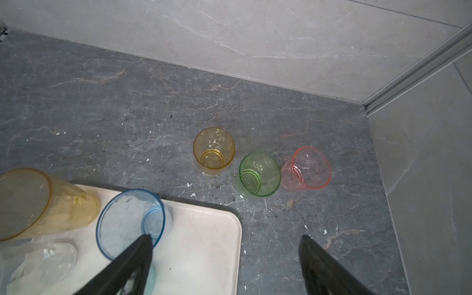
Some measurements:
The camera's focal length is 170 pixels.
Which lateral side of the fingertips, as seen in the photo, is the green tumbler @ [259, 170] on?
Right

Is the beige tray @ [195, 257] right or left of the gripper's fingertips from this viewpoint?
Left

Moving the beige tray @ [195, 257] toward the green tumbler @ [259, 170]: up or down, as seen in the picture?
Up

